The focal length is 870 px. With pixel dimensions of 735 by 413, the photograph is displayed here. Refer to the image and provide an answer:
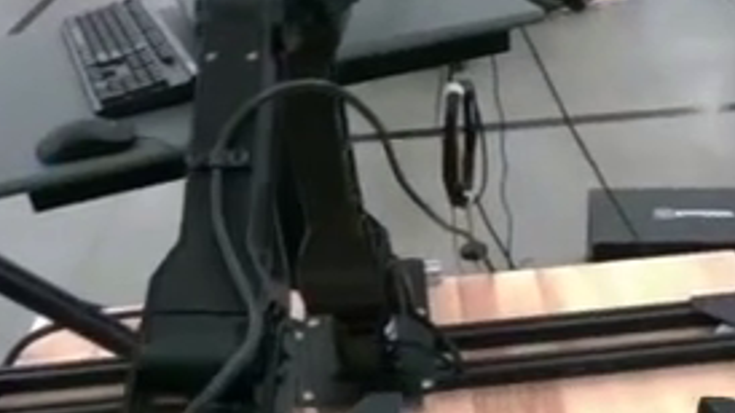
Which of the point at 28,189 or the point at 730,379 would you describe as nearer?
the point at 730,379

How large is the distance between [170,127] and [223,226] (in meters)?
0.748

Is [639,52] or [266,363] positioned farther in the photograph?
[639,52]

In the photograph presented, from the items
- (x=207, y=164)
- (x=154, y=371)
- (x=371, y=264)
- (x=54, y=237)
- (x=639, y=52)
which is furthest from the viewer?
(x=639, y=52)

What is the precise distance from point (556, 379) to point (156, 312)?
45.4 centimetres

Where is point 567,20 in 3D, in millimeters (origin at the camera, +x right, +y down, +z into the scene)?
(929, -856, 4013)

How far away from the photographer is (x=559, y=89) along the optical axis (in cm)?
338.3

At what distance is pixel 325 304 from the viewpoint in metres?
0.733

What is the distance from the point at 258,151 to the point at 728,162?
8.683 ft

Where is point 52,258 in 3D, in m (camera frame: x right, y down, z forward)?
(-0.900, 0.157, 2.624)

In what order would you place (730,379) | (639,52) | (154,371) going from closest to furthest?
(154,371)
(730,379)
(639,52)

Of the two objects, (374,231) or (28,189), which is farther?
(28,189)

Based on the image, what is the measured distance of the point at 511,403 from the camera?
77.1cm

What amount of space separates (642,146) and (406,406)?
2.384 metres

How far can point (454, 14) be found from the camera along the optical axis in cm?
123.9

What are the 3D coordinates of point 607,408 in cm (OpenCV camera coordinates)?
(21.5, 18.1, 75.0)

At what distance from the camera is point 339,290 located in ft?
2.366

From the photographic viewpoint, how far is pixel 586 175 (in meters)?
2.803

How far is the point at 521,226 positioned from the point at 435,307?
1.738 m

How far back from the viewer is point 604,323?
823 millimetres

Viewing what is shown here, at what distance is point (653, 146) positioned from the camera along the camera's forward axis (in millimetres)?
2943

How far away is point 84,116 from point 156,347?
0.853m

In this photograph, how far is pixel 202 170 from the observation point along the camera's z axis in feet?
1.572
